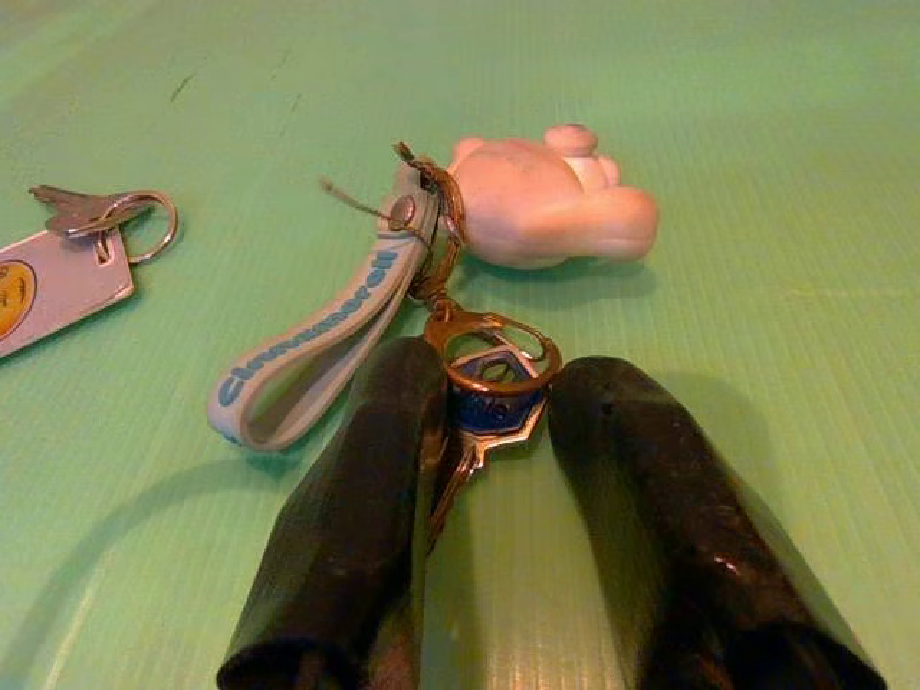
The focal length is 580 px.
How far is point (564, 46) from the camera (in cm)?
18.5
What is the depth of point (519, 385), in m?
0.106
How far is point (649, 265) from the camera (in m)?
0.119
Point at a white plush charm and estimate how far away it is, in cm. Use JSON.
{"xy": [548, 201], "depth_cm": 10.5}
